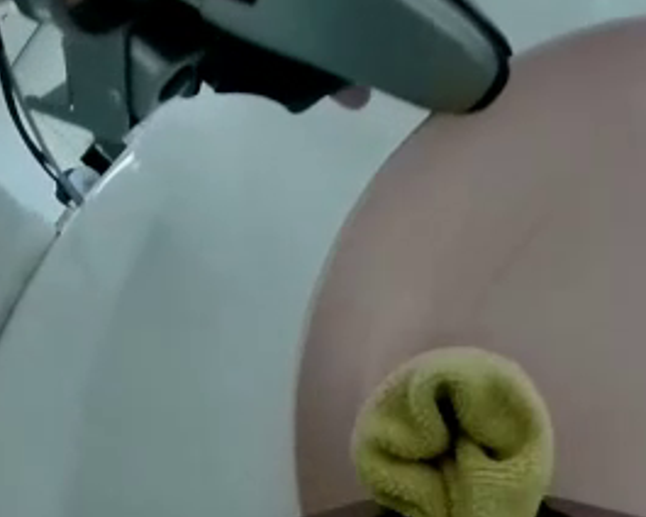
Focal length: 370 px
[request] For this image, determine the depth of the spot at pixel (544, 62). (Unit: inches) Round it.
[reply] 4 inches
[request] distance camera the spot at pixel (147, 186)
(Unit: inches) Round it.
[reply] 14 inches
[request] please estimate depth for the spot at pixel (449, 169)
(Unit: inches) Round it.
[reply] 5 inches
